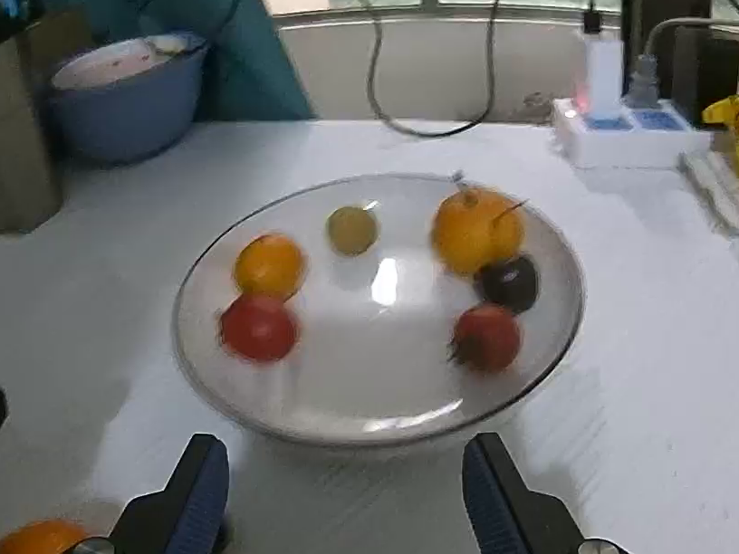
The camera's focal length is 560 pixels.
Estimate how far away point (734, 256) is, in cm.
24.3
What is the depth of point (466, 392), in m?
0.202
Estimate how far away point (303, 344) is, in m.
0.242
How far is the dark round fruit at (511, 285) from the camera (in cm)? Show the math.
Actual span ≈ 2.6 cm
Edges: (480, 295), (538, 278)
Span in pixels = √((538 − 480)² + (295 − 278)²) = 60 px
Depth = focal length × actual span ÷ span in pixels = 560 × 2.6 ÷ 60 = 24.3 cm
